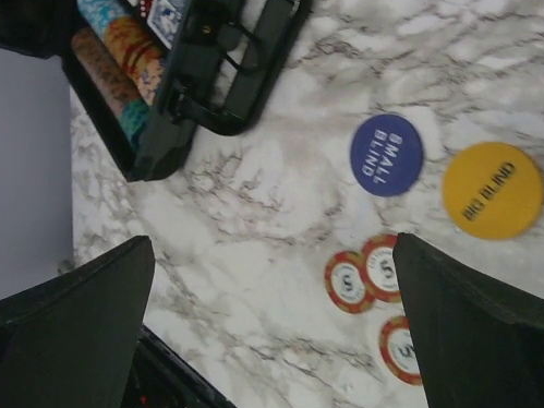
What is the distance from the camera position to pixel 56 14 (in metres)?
0.46

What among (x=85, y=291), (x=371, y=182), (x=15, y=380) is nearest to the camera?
(x=15, y=380)

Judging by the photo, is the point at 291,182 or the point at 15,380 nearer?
the point at 15,380

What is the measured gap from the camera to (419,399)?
0.813ft

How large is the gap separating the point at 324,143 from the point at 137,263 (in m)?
0.17

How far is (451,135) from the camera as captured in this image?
21.5cm

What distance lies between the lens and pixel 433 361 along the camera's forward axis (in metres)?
0.11

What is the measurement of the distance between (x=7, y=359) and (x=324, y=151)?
0.23 m

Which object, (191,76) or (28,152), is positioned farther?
(28,152)

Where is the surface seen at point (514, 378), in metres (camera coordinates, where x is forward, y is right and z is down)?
(0.069, 0.040, 0.029)

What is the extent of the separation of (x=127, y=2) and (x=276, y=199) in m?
0.25

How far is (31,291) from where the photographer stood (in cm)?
9.8

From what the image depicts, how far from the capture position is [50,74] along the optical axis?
0.64 m

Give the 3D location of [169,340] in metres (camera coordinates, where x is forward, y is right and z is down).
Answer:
(0.469, -0.110, 0.147)

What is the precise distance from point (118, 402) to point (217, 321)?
0.28 m

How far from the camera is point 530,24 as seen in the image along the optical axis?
0.18 m

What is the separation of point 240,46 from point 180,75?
52 millimetres

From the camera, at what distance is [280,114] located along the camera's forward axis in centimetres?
30.5

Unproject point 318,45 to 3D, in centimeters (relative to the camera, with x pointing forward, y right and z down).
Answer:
(27.2, 3.0, -10.3)

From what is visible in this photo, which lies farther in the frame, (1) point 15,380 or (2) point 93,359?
(2) point 93,359

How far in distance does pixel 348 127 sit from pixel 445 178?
0.07m

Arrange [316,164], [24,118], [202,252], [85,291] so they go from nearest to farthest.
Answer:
[85,291]
[316,164]
[202,252]
[24,118]

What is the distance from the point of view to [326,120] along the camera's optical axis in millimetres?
274
